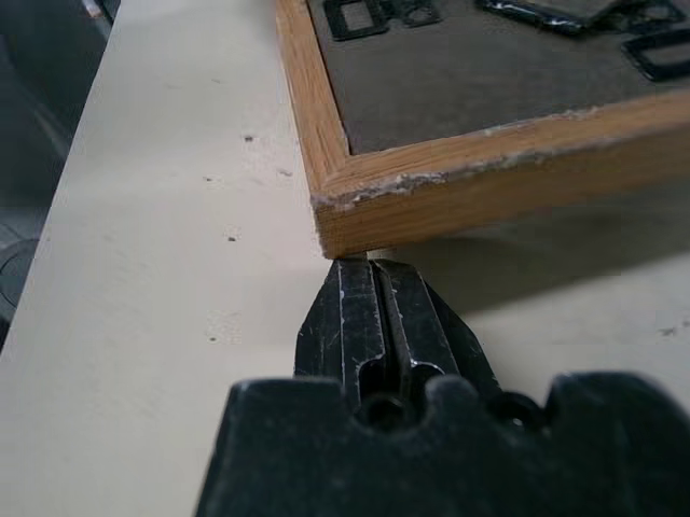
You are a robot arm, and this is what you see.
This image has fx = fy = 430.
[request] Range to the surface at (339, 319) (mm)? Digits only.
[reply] 78
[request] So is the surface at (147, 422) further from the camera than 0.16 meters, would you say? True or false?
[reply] False.
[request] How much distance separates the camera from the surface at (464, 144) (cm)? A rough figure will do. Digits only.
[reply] 10
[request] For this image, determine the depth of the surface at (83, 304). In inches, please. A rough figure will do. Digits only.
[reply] 5
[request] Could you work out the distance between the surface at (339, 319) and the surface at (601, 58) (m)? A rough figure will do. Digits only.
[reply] 0.11
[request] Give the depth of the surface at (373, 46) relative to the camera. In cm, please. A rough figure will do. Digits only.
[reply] 14
